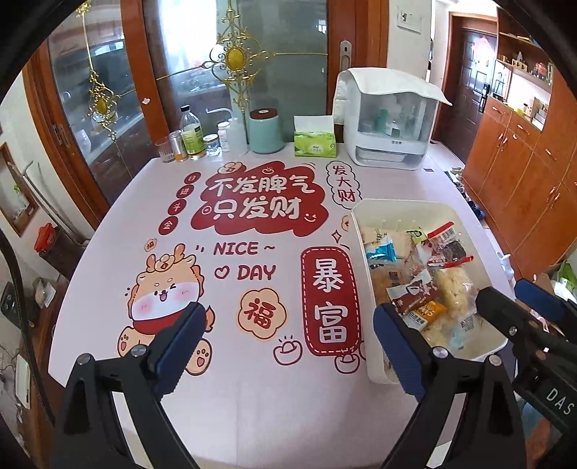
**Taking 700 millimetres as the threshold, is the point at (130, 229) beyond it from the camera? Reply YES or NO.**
NO

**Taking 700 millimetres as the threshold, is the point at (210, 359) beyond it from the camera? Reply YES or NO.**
NO

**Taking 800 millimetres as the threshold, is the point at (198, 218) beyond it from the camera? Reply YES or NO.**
NO

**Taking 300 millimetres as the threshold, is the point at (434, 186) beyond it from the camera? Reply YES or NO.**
YES

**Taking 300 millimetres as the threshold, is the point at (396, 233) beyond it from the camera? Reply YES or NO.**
YES

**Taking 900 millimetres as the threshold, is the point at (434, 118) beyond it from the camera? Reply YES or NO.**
NO

